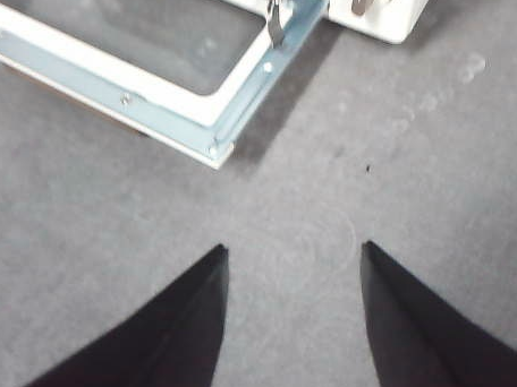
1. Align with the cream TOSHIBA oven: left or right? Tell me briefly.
The answer is left.
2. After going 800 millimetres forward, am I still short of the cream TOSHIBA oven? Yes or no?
No.
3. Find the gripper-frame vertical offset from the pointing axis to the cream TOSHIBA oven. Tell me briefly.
Jog 3 millimetres up.
